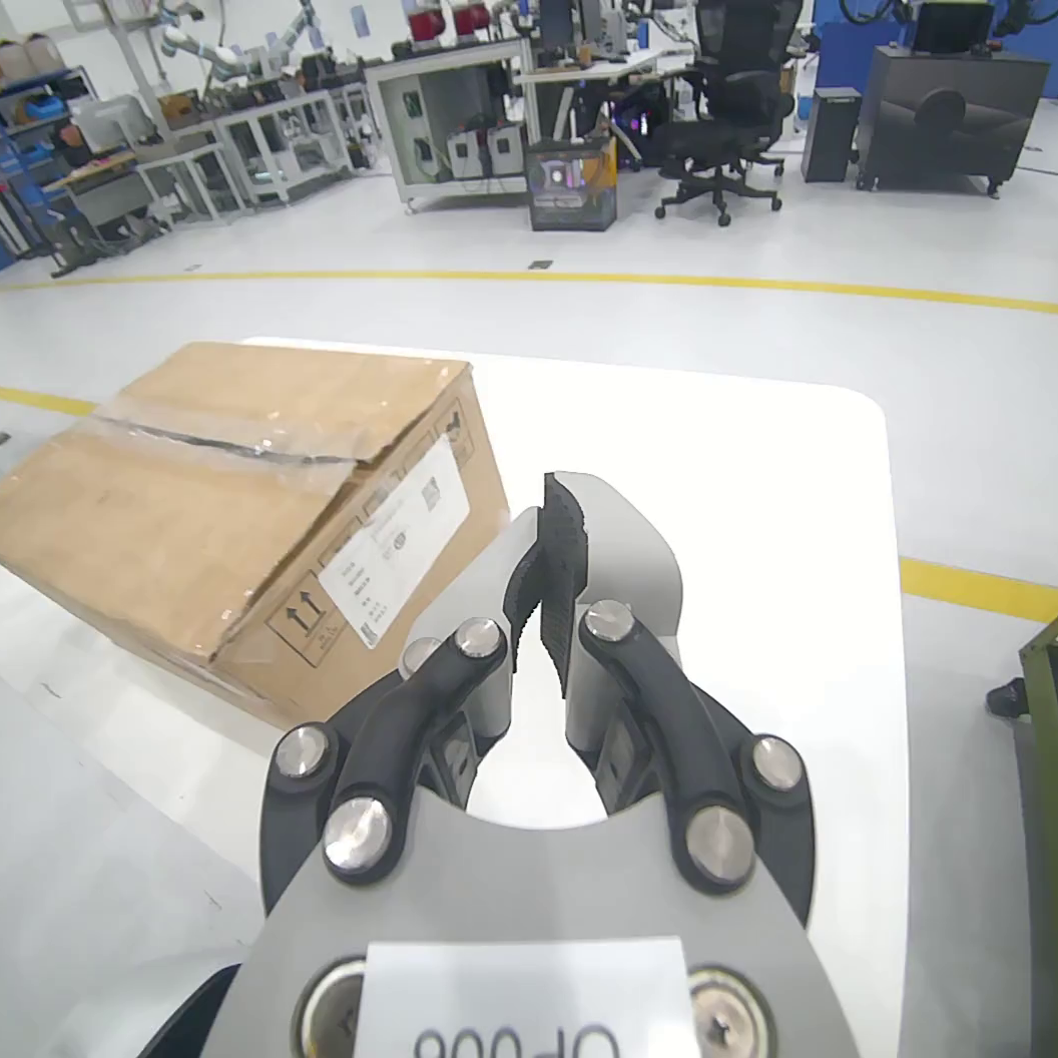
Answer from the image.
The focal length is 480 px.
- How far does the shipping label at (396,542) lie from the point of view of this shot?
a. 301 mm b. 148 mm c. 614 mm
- a
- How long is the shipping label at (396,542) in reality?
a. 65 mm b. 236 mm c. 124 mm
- c
